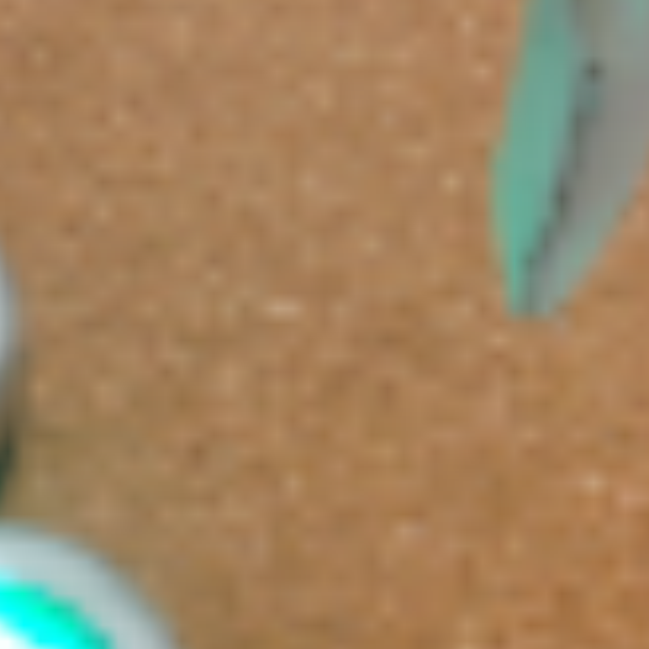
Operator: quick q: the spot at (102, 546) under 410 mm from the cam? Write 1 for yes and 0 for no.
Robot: 1
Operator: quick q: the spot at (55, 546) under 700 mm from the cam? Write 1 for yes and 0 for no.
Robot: 1
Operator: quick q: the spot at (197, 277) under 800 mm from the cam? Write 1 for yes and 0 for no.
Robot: 1
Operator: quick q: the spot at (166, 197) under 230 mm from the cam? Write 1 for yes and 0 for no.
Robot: 0
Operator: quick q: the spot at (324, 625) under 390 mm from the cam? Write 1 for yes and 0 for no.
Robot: 1
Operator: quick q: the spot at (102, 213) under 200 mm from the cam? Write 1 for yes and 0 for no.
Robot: 0
